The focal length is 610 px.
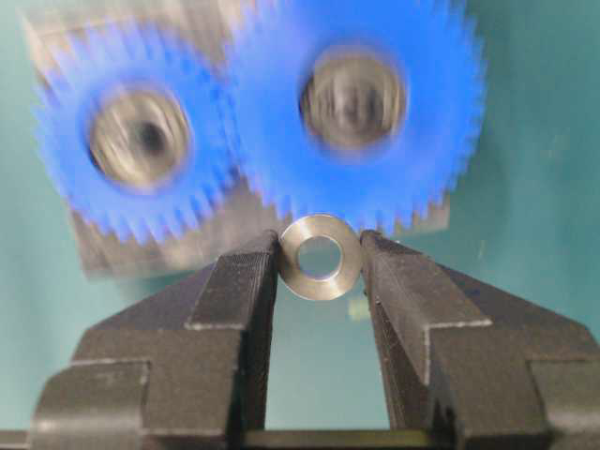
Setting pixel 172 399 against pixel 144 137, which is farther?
pixel 144 137

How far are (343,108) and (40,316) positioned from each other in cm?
17.9

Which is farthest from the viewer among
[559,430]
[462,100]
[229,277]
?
[462,100]

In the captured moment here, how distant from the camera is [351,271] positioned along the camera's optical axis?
164 millimetres

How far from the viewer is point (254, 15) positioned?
0.652ft

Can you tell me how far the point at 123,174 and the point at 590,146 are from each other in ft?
0.662

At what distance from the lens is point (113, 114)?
206 mm

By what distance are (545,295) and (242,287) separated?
0.705 ft

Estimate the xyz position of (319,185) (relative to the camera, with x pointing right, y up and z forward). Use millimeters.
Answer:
(8, 17, 210)

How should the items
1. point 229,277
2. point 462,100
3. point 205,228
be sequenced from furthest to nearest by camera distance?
point 205,228 > point 462,100 > point 229,277

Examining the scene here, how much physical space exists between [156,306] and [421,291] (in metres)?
0.045

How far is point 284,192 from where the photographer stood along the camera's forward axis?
0.210m

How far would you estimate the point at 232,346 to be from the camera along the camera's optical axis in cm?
8.4

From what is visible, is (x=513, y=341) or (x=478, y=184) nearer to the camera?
(x=513, y=341)

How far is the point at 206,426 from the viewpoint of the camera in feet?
0.231

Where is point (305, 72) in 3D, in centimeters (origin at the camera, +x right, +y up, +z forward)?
(0.3, 5.3, 20.1)

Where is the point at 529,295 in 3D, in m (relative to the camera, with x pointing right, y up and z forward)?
(0.109, -0.029, 0.285)

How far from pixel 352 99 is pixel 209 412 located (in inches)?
5.86

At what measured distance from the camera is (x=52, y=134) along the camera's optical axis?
207 mm

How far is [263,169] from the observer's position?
208mm

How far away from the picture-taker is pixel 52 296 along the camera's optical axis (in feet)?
0.936

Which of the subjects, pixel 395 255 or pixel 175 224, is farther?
pixel 175 224

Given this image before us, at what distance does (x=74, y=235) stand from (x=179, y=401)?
0.199 m
